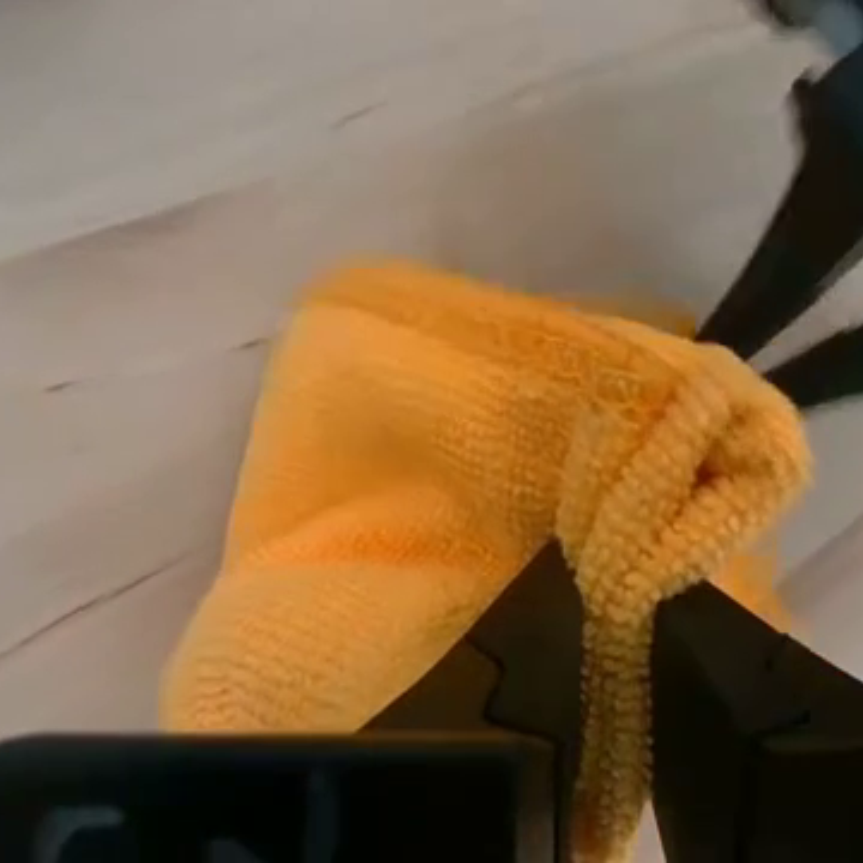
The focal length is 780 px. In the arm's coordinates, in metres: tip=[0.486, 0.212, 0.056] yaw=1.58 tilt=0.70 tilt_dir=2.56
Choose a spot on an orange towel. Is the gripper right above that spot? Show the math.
Orange towel: pixel (667, 468)
Going straight down, the gripper lands at: (611, 567)
Offset right in the image ≈ -0.003 m
Offset up in the image ≈ 0.011 m
Image right, in the arm's axes = (cos(yaw), sin(yaw)) = (cos(1.58), sin(1.58)) = (-0.009, 1.000)
Image up, in the arm's axes = (-sin(yaw), cos(yaw)) = (-1.000, -0.009)
Move = offset right * image right + offset up * image up = -0.003 * (-0.009, 1.000) + 0.011 * (-1.000, -0.009) = (-0.011, -0.003) m
Goal = tip + move = (0.486, 0.212) + (-0.011, -0.003) = (0.475, 0.209) m
Distance to move = sqrt((-0.011)^2 + (-0.003)^2) = 0.011 m
Lined up (within 0.02 m)? 0.011 < 0.02, so yes
